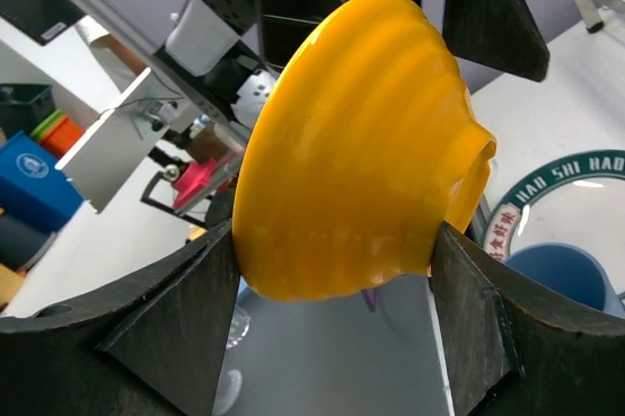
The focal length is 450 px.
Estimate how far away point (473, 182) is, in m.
0.169
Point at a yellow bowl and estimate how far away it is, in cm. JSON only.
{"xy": [369, 151], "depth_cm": 12.7}
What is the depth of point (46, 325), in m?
0.061
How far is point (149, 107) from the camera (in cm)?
93.4
